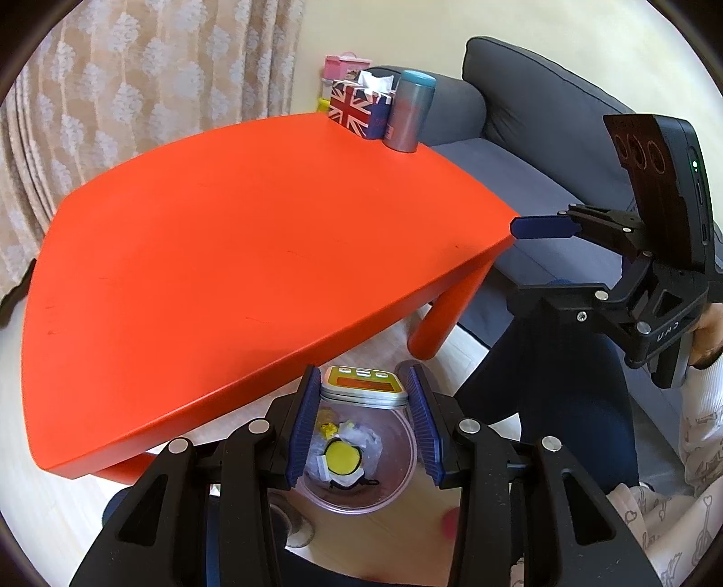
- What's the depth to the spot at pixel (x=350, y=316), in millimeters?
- Approximately 228 mm.
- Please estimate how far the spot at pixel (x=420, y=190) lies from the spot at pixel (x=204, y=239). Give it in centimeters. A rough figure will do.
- Somewhere around 30 cm.
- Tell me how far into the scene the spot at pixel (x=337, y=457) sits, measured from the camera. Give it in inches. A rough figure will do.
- 20 in.
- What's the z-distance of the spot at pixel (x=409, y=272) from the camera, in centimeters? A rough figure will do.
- Somewhere near 27 cm.
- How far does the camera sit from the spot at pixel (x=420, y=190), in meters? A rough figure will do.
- Estimated at 0.38 m.
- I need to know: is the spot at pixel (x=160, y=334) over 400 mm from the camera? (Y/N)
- N
